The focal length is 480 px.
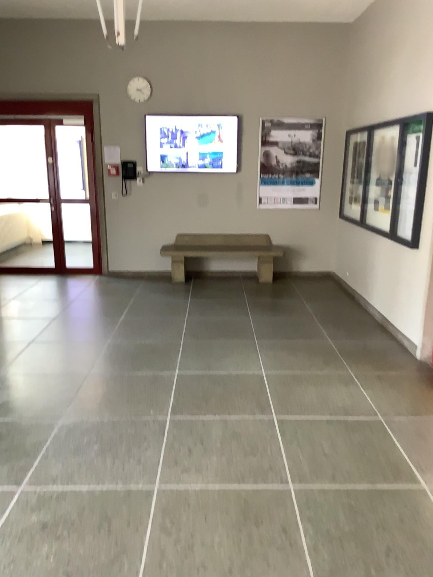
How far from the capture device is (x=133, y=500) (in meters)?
2.33

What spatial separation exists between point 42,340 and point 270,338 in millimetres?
2090

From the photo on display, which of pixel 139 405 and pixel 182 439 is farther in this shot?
pixel 139 405

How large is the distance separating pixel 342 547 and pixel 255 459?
70 centimetres

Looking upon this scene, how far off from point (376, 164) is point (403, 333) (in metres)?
1.79

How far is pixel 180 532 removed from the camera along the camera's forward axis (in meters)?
2.13

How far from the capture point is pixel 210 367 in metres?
3.83

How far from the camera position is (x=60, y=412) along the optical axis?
3.13 meters

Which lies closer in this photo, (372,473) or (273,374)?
(372,473)

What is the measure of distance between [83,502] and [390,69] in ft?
14.8

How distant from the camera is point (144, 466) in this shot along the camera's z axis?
2.59 m

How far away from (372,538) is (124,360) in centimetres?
238

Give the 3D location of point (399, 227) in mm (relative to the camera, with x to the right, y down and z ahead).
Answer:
(1747, -519, 4551)

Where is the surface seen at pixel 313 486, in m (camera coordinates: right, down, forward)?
(0.50, 1.04, 2.43)

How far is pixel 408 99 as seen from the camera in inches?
169

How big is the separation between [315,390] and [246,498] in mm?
1277

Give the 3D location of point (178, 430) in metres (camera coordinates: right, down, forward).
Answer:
(-0.23, 0.91, 2.93)

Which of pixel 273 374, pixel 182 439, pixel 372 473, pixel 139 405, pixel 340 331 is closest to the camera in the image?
pixel 372 473

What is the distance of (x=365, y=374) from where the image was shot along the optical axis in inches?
146

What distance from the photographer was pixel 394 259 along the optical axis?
15.3 ft

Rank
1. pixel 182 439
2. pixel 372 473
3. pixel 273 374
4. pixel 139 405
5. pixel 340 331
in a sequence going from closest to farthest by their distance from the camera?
pixel 372 473 < pixel 182 439 < pixel 139 405 < pixel 273 374 < pixel 340 331

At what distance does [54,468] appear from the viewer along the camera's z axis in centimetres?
257
